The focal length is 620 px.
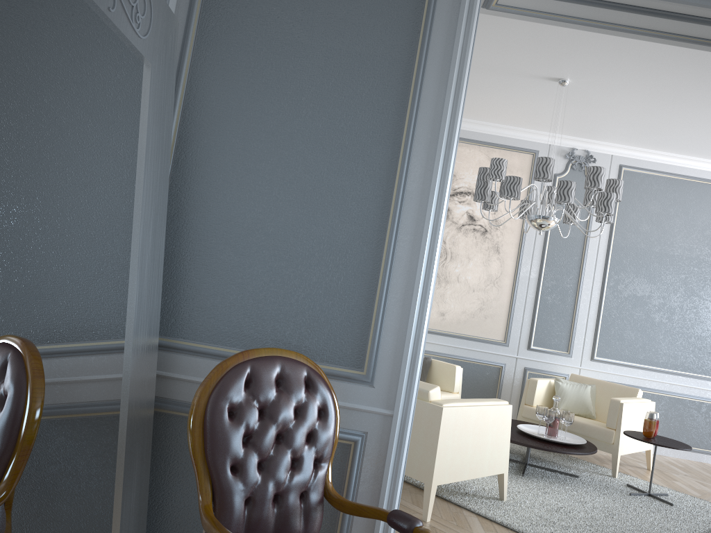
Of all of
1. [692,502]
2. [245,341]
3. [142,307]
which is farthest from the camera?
[692,502]

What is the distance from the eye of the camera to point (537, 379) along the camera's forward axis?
498 cm

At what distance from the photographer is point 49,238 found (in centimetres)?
124

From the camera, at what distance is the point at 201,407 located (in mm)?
1636

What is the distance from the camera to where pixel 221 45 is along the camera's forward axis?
207 centimetres

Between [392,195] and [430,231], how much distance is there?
175 mm

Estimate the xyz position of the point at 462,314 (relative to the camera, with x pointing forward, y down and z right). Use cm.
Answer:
(566, 54, 98)

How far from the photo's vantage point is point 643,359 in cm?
565

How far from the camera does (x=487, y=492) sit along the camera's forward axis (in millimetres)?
3541

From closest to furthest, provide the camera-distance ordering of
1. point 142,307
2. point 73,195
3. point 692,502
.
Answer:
1. point 73,195
2. point 142,307
3. point 692,502

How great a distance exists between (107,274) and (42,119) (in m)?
0.47

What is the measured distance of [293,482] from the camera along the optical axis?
5.68 feet

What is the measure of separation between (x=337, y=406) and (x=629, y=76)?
3349 mm

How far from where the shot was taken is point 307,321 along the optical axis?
2.03 meters

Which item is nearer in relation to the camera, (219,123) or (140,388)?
(140,388)

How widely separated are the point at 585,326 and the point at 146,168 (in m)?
4.84

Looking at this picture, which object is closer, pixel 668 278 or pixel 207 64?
pixel 207 64

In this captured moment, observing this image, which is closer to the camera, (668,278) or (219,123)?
(219,123)

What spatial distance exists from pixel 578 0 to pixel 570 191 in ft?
6.03

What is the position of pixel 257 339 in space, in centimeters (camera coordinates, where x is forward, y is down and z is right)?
(202, 27, -32)

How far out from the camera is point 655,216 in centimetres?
571

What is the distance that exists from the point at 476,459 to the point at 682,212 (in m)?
3.76

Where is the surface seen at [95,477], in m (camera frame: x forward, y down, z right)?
(1.53, 0.55, -0.65)
